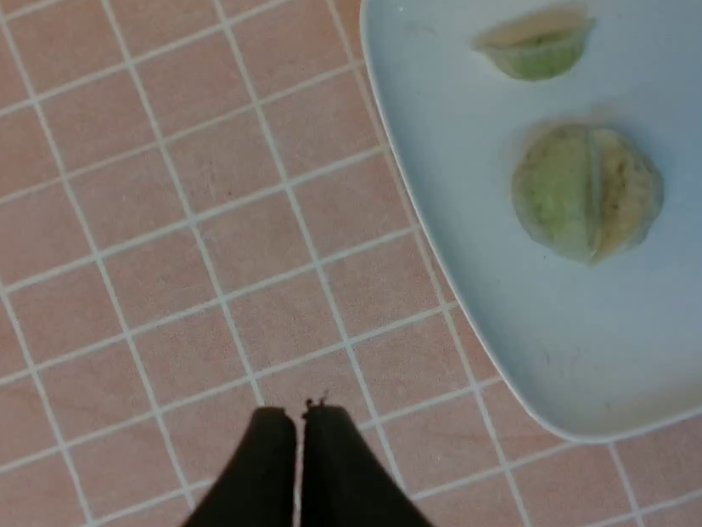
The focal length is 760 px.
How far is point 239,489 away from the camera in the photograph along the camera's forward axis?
0.088 m

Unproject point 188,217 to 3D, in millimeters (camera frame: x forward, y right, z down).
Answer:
(350, -75, -21)

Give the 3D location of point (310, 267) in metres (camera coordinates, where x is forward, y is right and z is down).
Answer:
(0.353, -0.019, 0.002)

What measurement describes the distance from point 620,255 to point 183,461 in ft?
0.722

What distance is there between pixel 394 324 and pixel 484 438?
0.219ft

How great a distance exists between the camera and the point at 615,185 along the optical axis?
0.335 meters

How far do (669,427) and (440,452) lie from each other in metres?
0.104

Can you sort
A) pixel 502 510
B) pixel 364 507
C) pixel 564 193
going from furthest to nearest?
pixel 502 510 > pixel 564 193 > pixel 364 507

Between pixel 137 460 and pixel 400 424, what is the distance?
0.124m

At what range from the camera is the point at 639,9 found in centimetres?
35.3

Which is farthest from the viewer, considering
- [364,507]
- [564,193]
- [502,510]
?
[502,510]

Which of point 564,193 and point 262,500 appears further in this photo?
point 564,193

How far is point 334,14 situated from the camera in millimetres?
349

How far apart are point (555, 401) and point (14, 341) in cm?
24.9

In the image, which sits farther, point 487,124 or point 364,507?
point 487,124

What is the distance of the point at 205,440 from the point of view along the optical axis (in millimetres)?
353

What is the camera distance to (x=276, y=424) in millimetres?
106

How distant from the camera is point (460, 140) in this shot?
1.148ft

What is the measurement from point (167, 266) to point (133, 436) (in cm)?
8.1

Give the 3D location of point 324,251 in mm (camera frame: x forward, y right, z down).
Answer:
(353, -12, -6)

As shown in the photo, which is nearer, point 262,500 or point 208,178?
point 262,500

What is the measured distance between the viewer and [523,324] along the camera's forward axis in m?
0.353

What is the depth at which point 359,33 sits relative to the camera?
0.350 m
